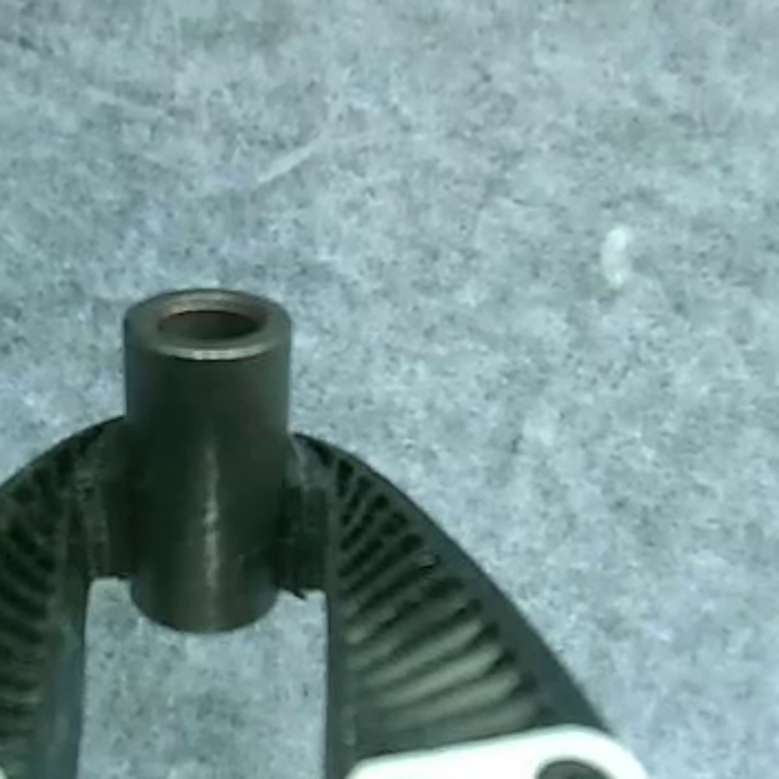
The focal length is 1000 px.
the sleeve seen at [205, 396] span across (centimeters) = 1.7
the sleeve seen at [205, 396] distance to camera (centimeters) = 10.4
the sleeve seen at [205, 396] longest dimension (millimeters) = 38
